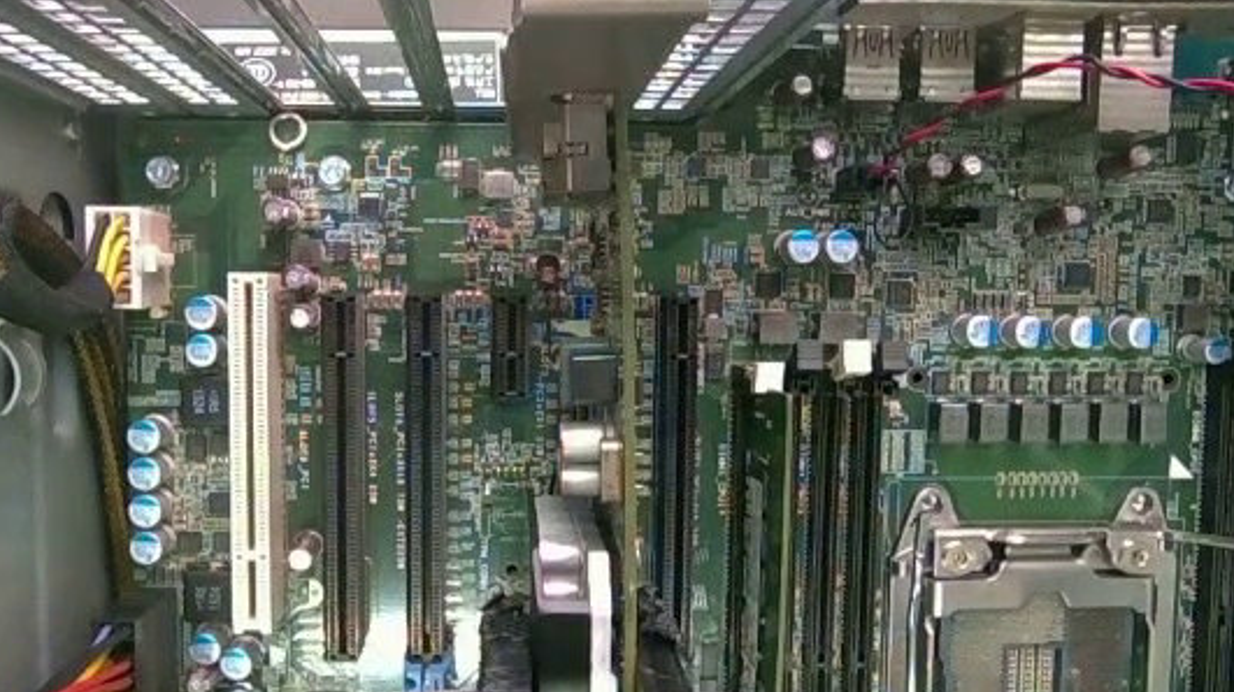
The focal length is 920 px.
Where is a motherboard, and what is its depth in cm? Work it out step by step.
Location: (928, 363)
Edges: (130, 373), (1207, 457)
Apparent size = √((1207 - 130)² + (457 - 373)²) = 1080 px
Physical size ≈ 27.6 cm
Depth = focal length · physical size / apparent size = 920 · 27.6 / 1080 = 23.5 cm
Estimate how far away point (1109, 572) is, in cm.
23.4
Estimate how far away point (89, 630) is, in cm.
22.0
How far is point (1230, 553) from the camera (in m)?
0.236
